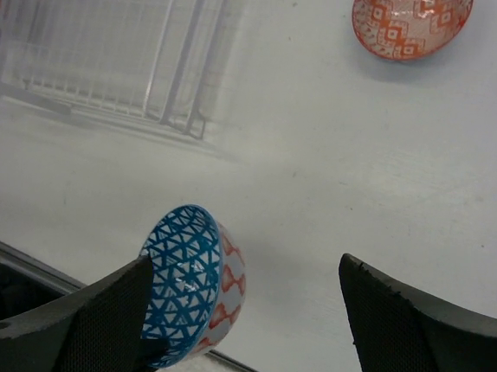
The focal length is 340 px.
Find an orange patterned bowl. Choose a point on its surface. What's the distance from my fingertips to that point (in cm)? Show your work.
Where the fingertips would meet: pixel (246, 254), depth ~ 14.9 cm
Orange patterned bowl: pixel (395, 29), depth ~ 40.5 cm
Ahead = object depth - fingertip depth = 40.5 - 14.9 = 25.6 cm
Right of the fingertips ~ 17.7 cm
Down from the fingertips ~ -23.9 cm
Straight-line distance = sqrt(ahead**2 + right**2 + down**2) = sqrt(25.6**2 + 17.7**2 + (-23.9)**2) = 39.2 cm
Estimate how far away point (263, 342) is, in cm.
45.7
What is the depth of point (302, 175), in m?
0.447
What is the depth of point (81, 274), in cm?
56.4
